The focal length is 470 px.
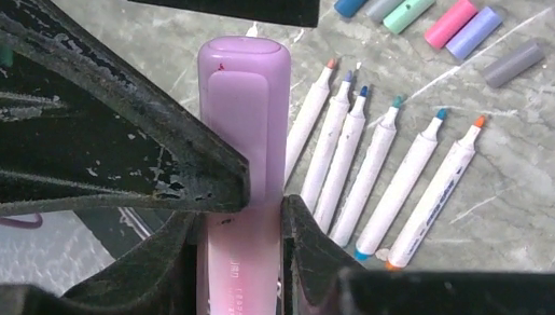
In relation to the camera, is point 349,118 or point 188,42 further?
point 188,42

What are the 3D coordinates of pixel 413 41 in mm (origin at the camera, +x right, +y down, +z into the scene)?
(83, -71, 284)

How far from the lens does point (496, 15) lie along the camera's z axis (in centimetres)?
25.2

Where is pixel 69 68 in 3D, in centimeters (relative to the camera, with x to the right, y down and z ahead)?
(-3.5, -1.5, 7.7)

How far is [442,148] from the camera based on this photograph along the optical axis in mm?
285

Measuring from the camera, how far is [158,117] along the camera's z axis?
0.083m

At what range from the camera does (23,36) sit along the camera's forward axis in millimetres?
73

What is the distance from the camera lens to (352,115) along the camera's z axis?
0.991ft

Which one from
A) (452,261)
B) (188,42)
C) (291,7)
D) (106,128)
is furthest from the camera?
(188,42)

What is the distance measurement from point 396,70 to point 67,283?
40.1 cm

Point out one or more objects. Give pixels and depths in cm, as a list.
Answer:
- chunky highlighter (241, 282): 12.5 cm

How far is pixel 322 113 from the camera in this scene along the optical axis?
0.322m

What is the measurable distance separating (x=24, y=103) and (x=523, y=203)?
26.1 cm

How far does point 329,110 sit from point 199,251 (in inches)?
8.95

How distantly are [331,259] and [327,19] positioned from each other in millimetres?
247

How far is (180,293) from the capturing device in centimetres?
7.0

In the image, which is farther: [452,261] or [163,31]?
[163,31]

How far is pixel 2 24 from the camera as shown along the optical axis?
71 millimetres
